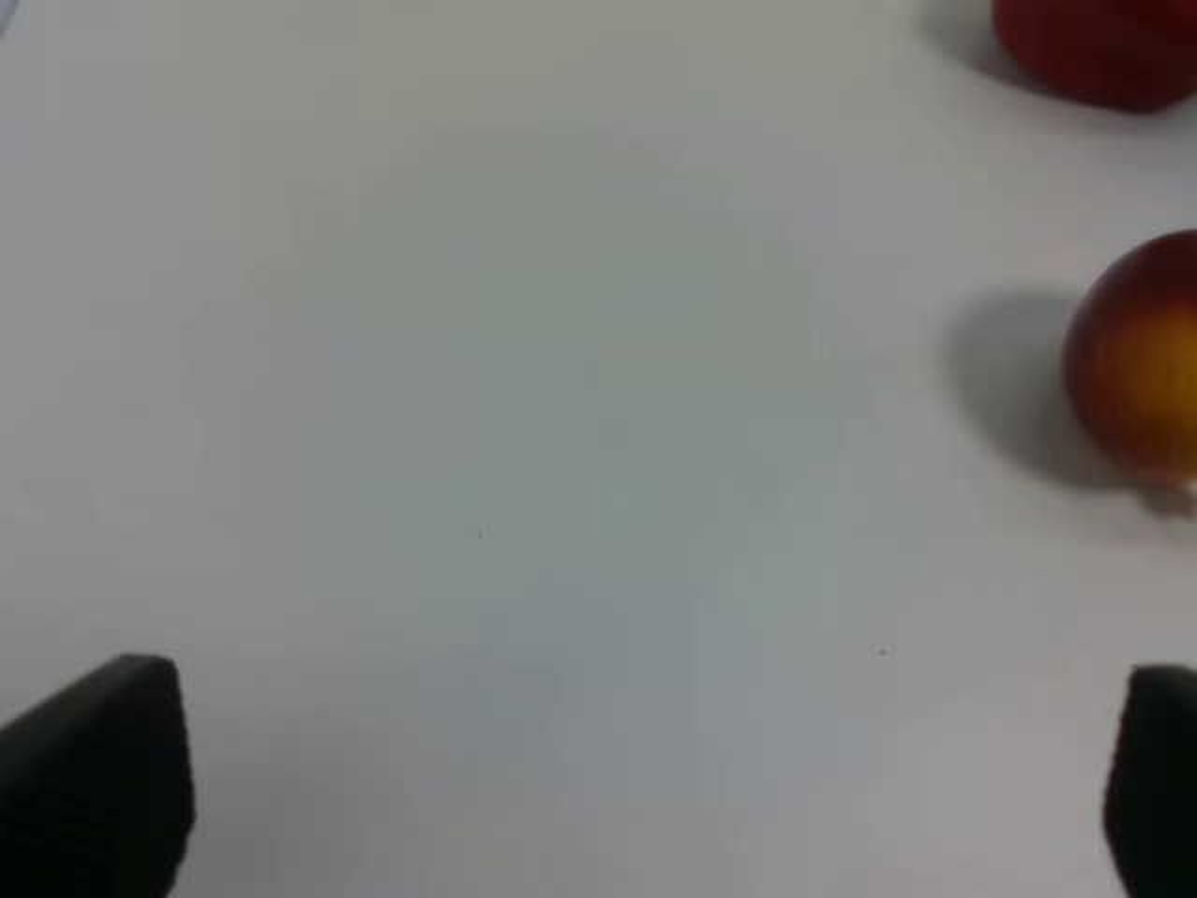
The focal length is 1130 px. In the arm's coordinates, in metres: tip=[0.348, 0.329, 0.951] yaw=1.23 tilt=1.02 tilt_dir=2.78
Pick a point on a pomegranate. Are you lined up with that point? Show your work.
Pomegranate: pixel (1141, 365)
Where the gripper would land if lowered vertically: below the picture
Error right in the picture ≈ 0.167 m
Error up in the picture ≈ 0.179 m
Picture right, in the arm's axes = (cos(yaw), sin(yaw)) = (cos(1.23), sin(1.23)) = (0.334, 0.942)
Picture up, in the arm's axes = (-sin(yaw), cos(yaw)) = (-0.942, 0.334)
Move = error right × picture right + error up × picture up = 0.167 × (0.334, 0.942) + 0.179 × (-0.942, 0.334) = (-0.113, 0.217) m
New position = tip + move = (0.348, 0.329) + (-0.113, 0.217) = (0.235, 0.546) m
Length of the move = √((-0.113)² + 0.217²) = 0.245 m
Lined up (within 0.02 m)? 0.245 ≥ 0.02, so no
